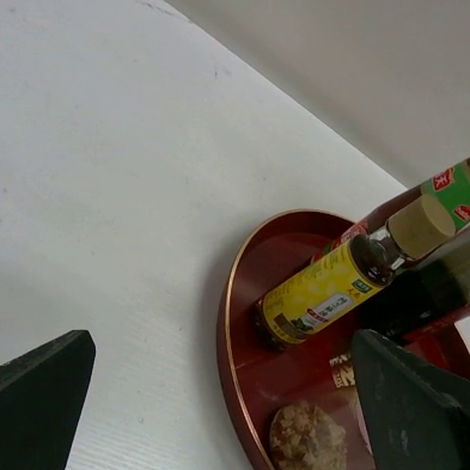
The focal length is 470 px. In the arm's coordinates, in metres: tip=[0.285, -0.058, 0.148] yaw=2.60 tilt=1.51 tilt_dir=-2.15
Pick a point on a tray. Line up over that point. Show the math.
Tray: at (242, 354)
Where the gripper would land: (75, 447)
Offset right in the picture ≈ 0.102 m
Offset up in the picture ≈ 0.081 m
Picture right, in the arm's axes = (cos(yaw), sin(yaw)) = (cos(2.60), sin(2.60)) = (-0.857, 0.516)
Picture up, in the arm's axes = (-sin(yaw), cos(yaw)) = (-0.516, -0.857)
Move = offset right × picture right + offset up × picture up = 0.102 × (-0.857, 0.516) + 0.081 × (-0.516, -0.857) = (-0.129, -0.017) m
Goal = tip + move = (0.285, -0.058) + (-0.129, -0.017) = (0.156, -0.075) m
Distance to move = √((-0.129)² + (-0.017)²) = 0.130 m
Lined up already (within 0.02 m)? 0.130 ≥ 0.02, so no
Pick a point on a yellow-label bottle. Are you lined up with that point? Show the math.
Yellow-label bottle: at (334, 294)
Where the gripper would land: (75, 447)
Offset right in the picture ≈ 0.118 m
Offset up in the picture ≈ 0.094 m
Picture right, in the arm's axes = (cos(yaw), sin(yaw)) = (cos(2.60), sin(2.60)) = (-0.857, 0.516)
Picture up, in the arm's axes = (-sin(yaw), cos(yaw)) = (-0.516, -0.857)
Move = offset right × picture right + offset up × picture up = 0.118 × (-0.857, 0.516) + 0.094 × (-0.516, -0.857) = (-0.150, -0.020) m
Goal = tip + move = (0.285, -0.058) + (-0.150, -0.020) = (0.135, -0.078) m
Distance to move = √((-0.150)² + (-0.020)²) = 0.151 m
Lined up (within 0.02 m)? 0.151 ≥ 0.02, so no
